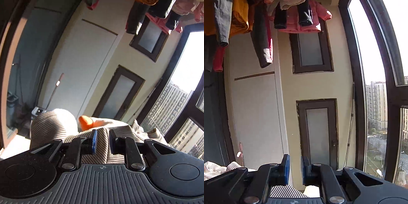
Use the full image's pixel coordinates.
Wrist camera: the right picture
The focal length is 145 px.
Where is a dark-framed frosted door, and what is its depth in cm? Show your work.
Location: (317, 131)
Opposite edges: (300, 135), (336, 134)
Apparent size = √((336 − 300)² + (135 − 134)²) = 36 px
Physical size ≈ 41.1 cm
Depth = focal length × physical size / apparent size = 145 × 41.1 / 36 = 165.5 cm
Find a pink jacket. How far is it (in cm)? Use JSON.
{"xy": [294, 20], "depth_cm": 109.2}
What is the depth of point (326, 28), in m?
1.36
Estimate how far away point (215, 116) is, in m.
1.53
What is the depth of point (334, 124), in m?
1.54
